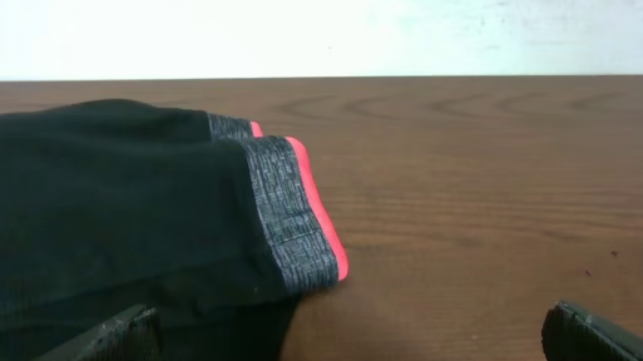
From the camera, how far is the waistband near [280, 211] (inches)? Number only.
10.3
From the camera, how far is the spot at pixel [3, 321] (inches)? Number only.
6.9
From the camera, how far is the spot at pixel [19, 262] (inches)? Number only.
7.3
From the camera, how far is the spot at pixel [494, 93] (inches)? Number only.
21.9
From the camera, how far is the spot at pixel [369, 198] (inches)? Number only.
14.9
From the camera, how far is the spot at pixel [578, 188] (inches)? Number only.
15.0
